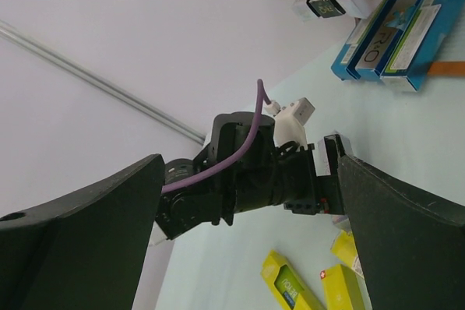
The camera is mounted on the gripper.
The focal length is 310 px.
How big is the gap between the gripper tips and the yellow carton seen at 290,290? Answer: 38.7 cm
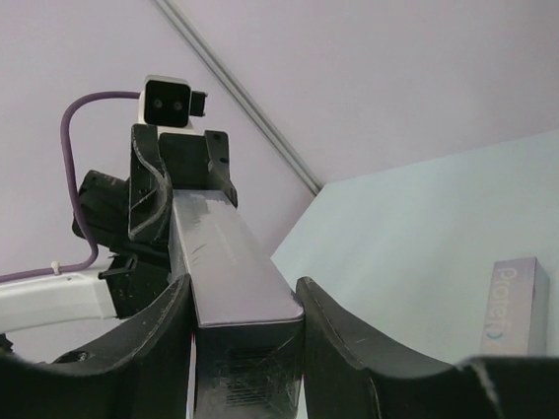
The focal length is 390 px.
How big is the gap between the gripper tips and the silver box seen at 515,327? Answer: 36.1 cm
